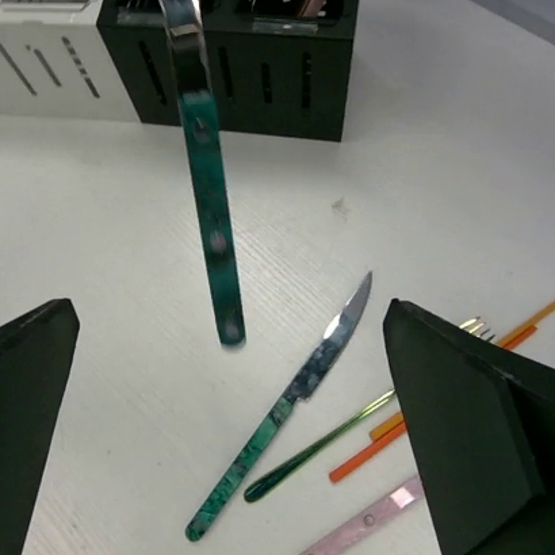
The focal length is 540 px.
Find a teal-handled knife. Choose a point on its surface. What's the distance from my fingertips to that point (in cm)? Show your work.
Where the fingertips would meet: pixel (226, 312), depth ≈ 14.9 cm
Teal-handled knife: pixel (344, 324), depth ≈ 40.7 cm
Ahead = object depth - fingertip depth = 40.7 - 14.9 = 25.8 cm
Right of the fingertips ≈ 9.0 cm
Down from the fingertips ≈ 4.5 cm
Total distance = √(ahead² + right² + down²) = √(25.8² + 9.0² + 4.5²) = 27.7 cm
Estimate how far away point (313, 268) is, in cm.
42.9
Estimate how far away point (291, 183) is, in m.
0.462
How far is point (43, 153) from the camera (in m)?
0.507
